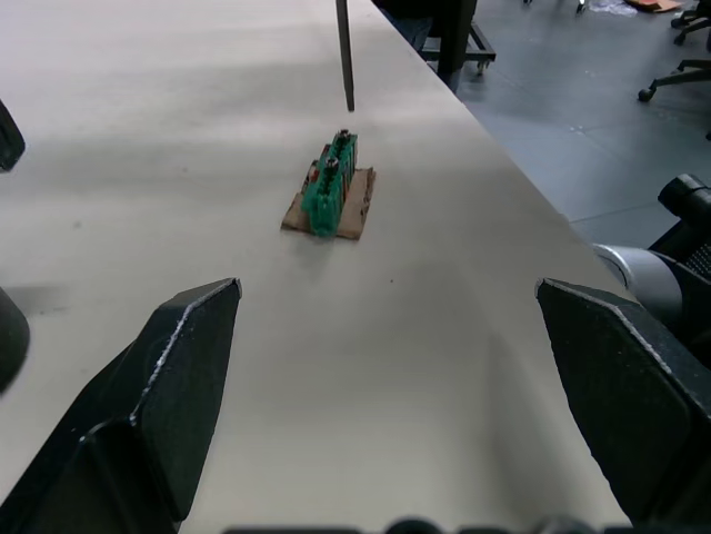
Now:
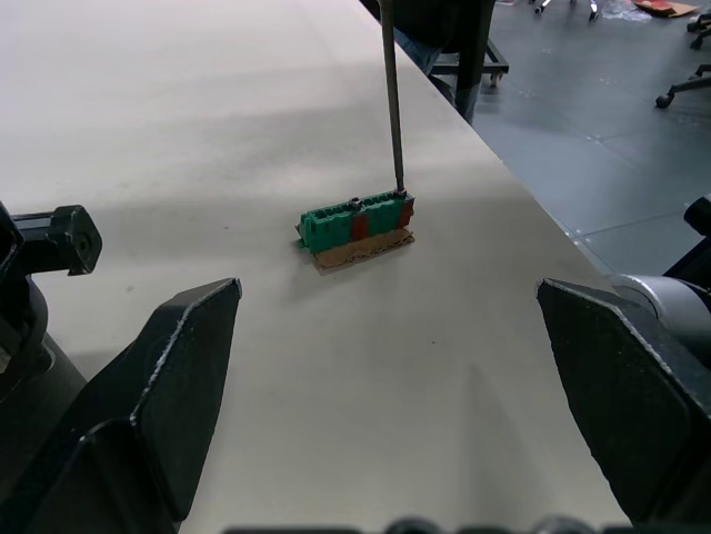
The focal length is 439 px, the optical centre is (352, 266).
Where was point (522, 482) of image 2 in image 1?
[476, 415]
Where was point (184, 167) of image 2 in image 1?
[146, 113]
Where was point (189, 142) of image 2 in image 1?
[153, 91]
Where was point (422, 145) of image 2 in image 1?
[395, 100]
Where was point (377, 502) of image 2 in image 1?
[323, 433]
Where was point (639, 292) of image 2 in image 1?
[610, 260]
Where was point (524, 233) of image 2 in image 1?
[494, 183]
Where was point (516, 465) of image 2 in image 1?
[470, 399]
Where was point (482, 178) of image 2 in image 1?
[454, 133]
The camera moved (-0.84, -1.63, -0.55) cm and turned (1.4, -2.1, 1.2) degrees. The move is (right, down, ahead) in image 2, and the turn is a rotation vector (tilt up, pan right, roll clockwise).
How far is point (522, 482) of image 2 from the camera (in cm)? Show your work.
Same point in image 1: (476, 415)
Lens distortion: small
With the camera's turn undone = (476, 415) rotated by (-1.4, 2.1, -1.2) degrees = (498, 426)
Parallax in y = 426 - 482 = -56 px
Pixels from centre = 426 - 266 = 160 px
Depth = (focal length × move down - pixels from centre × move ahead) / parallax = (439 × (-1.63) - 160 × (-0.55)) / (-56) = (-715.57 - (-88)) / (-56) = -627.57 / (-56) = 11.2 cm
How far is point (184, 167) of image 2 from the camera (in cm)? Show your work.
Same point in image 1: (146, 113)
Lens distortion: small
With the camera's turn undone = (146, 113) rotated by (-1.4, 2.1, -1.2) degrees = (164, 131)
Parallax in y = 131 - 167 = -36 px
Pixels from centre = 131 - 266 = -135 px
Depth = (focal length × move down - pixels from centre × move ahead) / parallax = (439 × (-1.63) - (-135) × (-0.55)) / (-36) = (-715.57 - 74.25) / (-36) = -789.82 / (-36) = 21.9 cm
